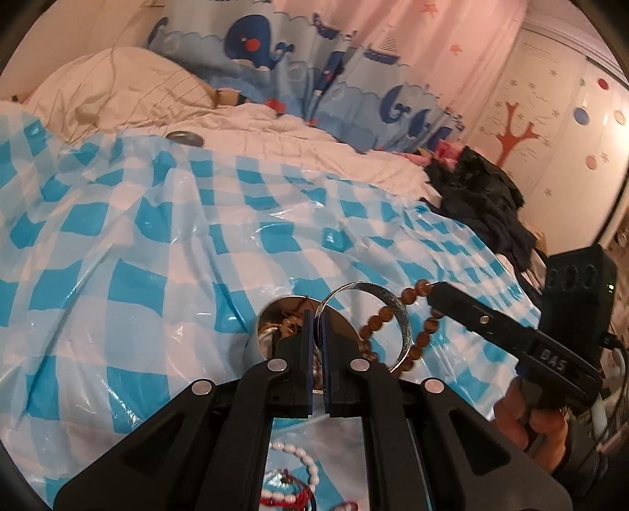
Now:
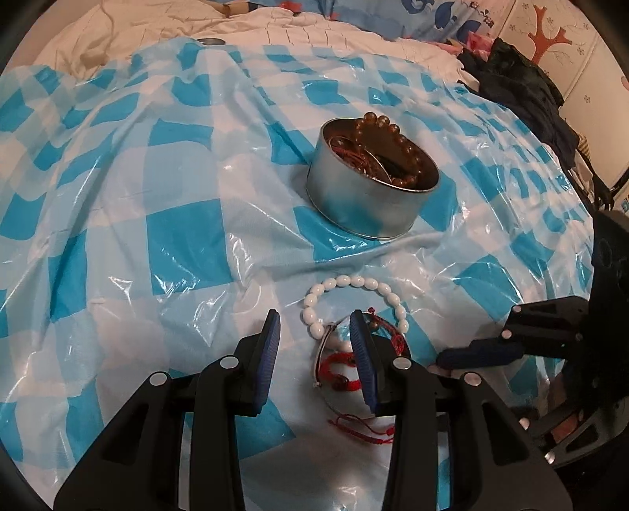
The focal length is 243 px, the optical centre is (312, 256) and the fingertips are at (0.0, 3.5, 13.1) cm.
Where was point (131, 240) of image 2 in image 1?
[94, 382]
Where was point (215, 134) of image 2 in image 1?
[168, 285]
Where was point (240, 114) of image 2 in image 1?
[193, 265]
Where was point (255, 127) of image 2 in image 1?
[204, 285]
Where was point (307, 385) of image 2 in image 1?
out of view
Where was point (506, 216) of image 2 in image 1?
[437, 368]
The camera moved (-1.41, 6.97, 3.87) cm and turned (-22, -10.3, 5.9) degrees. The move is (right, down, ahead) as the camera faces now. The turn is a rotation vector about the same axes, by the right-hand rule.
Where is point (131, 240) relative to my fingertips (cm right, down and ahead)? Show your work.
Same point in image 1: (94, 382)
Lens distortion: too large to triangulate
Depth by eye ≈ 12.8 cm
Right of the camera ≈ -12.0 cm
Down from the camera ≈ -1.0 cm
From the fingertips = (right, down, depth) − fingertips = (-12.0, -1.0, 12.8) − (0.0, 3.5, 13.1) = (-12.0, -4.5, -0.3) cm
Between the fingers? no
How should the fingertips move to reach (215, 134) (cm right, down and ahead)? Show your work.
Same point in image 1: (168, 285)
Lens distortion: too large to triangulate
Depth by eye ≈ 19.1 cm
Right of the camera ≈ -8.9 cm
Down from the camera ≈ -11.3 cm
From the fingertips = (right, down, depth) − fingertips = (-8.9, -11.3, 19.1) − (0.0, 3.5, 13.1) = (-8.9, -14.8, 6.0) cm
Between the fingers? no
